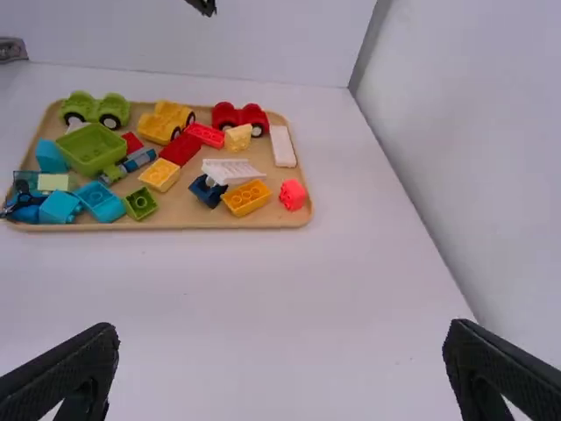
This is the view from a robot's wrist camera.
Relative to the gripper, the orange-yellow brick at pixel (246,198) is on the left.
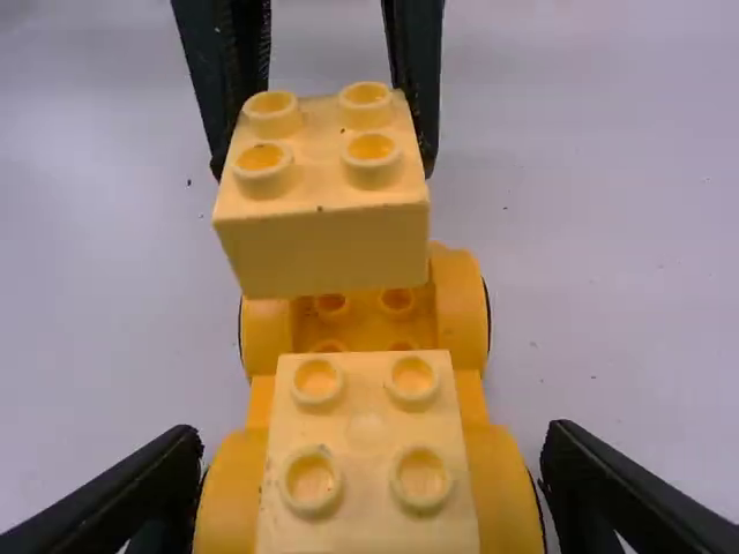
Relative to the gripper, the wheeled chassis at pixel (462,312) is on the right.
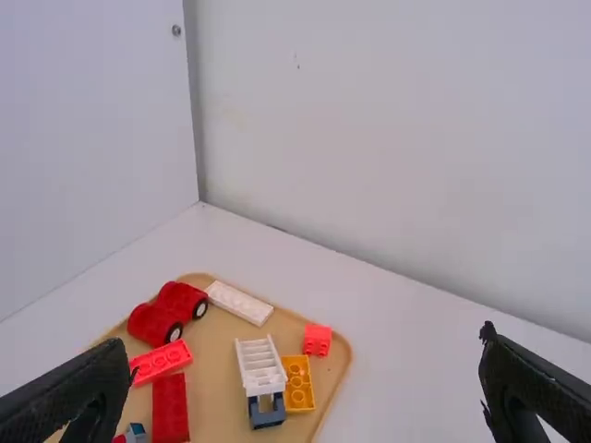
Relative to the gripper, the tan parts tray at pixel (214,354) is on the left.
